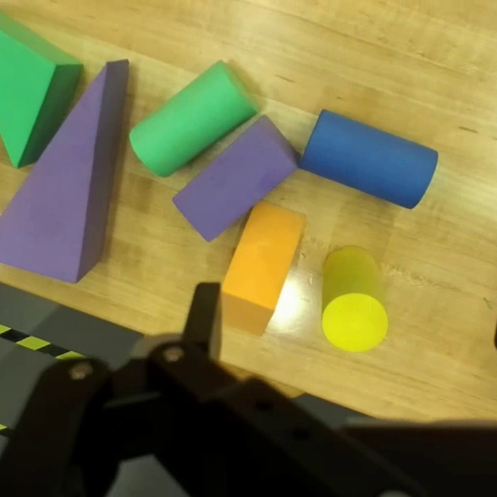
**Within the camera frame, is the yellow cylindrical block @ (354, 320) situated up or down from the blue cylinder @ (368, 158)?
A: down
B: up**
A: down

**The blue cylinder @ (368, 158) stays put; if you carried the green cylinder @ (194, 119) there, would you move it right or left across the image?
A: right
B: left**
A: right

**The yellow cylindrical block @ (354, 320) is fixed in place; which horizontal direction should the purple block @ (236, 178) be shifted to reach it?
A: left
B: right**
B: right

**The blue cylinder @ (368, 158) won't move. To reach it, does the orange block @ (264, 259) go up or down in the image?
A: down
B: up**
B: up

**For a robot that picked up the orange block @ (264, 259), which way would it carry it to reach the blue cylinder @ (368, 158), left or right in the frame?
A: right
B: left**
A: right

